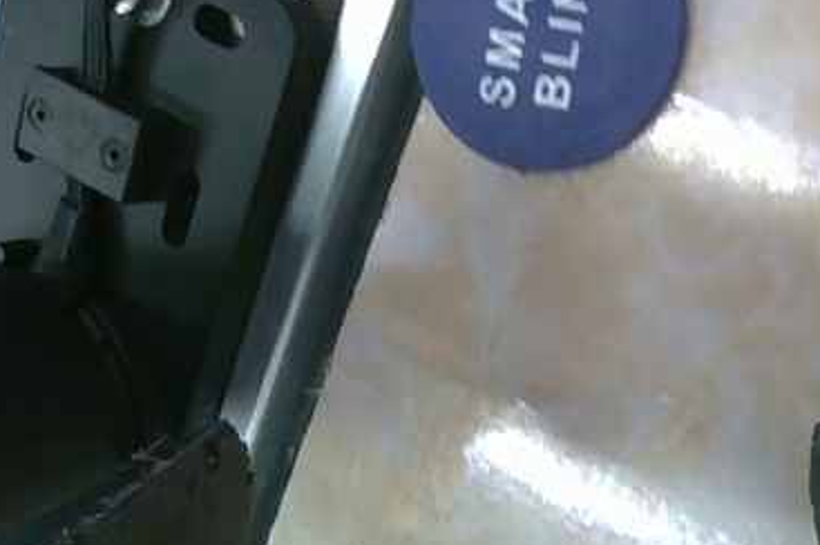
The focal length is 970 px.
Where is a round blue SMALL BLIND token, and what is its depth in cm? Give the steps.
Pixel: (550, 16)
Edges: (412, 22), (687, 22)
Apparent size = 687 − 412 = 275 px
Real size ≈ 4.8 cm
Depth = focal length × real size ÷ apparent size = 970 × 4.8 ÷ 275 = 16.9 cm
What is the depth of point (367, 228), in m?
0.19
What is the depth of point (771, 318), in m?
0.16
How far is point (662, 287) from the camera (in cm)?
16.3
